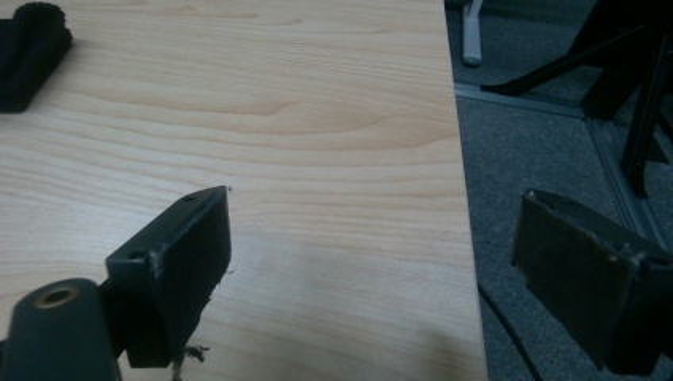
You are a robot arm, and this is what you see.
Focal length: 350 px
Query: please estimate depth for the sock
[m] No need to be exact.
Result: 0.19
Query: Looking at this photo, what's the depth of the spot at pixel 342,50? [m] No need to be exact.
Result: 0.23
